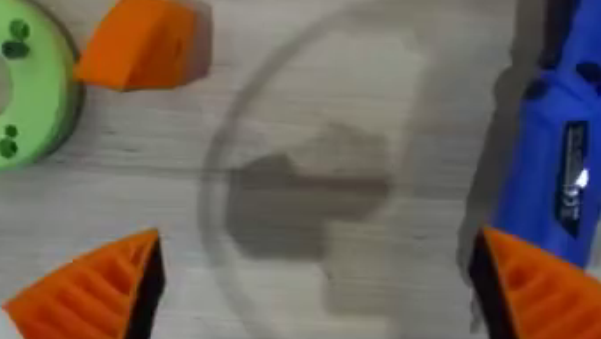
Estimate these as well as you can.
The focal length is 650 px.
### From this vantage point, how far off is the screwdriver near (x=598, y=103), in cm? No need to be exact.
28

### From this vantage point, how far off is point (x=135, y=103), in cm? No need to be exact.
34

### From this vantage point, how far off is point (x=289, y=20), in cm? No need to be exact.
33

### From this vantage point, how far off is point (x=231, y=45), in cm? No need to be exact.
33

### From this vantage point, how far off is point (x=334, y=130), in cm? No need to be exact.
33

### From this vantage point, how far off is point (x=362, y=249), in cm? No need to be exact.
34

